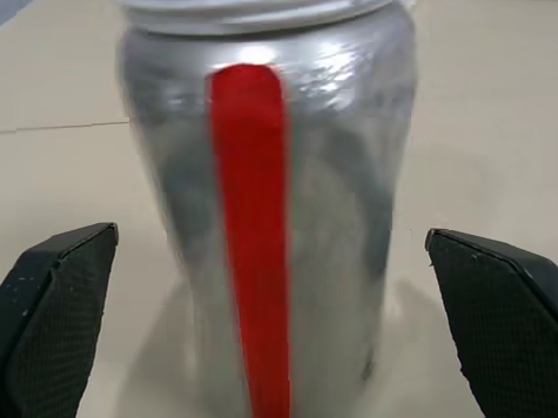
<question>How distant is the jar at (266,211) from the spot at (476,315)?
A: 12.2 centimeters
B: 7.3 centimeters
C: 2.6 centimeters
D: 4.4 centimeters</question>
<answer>D: 4.4 centimeters</answer>
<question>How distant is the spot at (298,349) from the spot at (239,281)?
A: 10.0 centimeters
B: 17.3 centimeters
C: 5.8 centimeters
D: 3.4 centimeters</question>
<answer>D: 3.4 centimeters</answer>
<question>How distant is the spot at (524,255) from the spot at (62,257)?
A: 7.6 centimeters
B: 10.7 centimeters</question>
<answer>A: 7.6 centimeters</answer>
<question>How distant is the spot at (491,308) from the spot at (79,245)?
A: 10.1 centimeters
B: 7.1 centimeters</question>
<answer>B: 7.1 centimeters</answer>
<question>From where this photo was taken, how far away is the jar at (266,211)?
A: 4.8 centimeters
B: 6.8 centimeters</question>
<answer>B: 6.8 centimeters</answer>
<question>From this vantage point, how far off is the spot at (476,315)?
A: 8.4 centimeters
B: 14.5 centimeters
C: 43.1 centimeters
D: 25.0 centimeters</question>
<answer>A: 8.4 centimeters</answer>
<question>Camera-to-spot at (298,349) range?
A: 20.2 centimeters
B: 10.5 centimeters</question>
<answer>B: 10.5 centimeters</answer>
